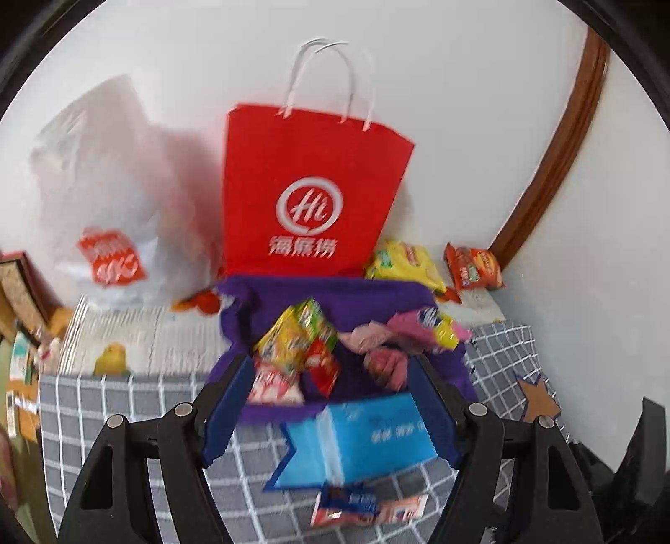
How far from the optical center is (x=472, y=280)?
54.6 cm

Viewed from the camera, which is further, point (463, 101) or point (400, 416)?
point (463, 101)

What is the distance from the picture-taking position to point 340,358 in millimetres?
352

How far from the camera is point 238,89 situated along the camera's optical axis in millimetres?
252

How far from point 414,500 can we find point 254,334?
0.981ft

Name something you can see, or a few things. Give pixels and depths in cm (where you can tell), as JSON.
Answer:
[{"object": "red paper bag", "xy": [310, 188], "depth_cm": 30.4}, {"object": "blue pack", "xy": [369, 435], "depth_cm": 22.9}, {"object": "purple cloth", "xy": [369, 301], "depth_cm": 43.5}, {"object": "white plastic bag", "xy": [109, 201]}]

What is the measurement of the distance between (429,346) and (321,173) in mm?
278

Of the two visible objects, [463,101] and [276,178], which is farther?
[463,101]

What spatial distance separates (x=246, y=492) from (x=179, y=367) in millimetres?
177

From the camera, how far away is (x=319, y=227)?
351 mm

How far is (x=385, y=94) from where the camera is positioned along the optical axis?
30.1 cm

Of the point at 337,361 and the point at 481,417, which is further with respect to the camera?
the point at 337,361

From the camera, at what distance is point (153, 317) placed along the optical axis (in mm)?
319

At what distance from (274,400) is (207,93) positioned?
1.334ft

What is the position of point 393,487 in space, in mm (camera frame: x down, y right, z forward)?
(237, 76, 237)

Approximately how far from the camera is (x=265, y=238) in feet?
1.130

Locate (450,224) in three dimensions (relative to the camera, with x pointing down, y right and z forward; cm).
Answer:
(-15.6, 28.3, 54.9)

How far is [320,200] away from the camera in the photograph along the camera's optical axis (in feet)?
1.049
